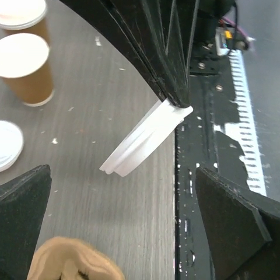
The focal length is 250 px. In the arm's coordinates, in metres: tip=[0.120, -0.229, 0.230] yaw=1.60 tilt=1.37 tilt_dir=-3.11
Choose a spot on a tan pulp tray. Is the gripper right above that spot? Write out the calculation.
Tan pulp tray: pixel (74, 263)
Going straight down, the gripper lands at: (129, 232)
Gap right in the image ≈ -0.062 m
Gap up in the image ≈ -0.040 m
Image right, in the arm's axes = (cos(yaw), sin(yaw)) = (cos(1.60), sin(1.60)) = (-0.029, 1.000)
Image up, in the arm's axes = (-sin(yaw), cos(yaw)) = (-1.000, -0.029)
Move = gap right * image right + gap up * image up = -0.062 * (-0.029, 1.000) + (-0.040) * (-1.000, -0.029) = (0.042, -0.061) m
Target = tip + move = (0.120, -0.229) + (0.042, -0.061) = (0.162, -0.290) m
Distance to move = sqrt(0.042^2 + (-0.061)^2) = 0.074 m
Lined up (within 0.02 m)? 0.074 >= 0.02, so no
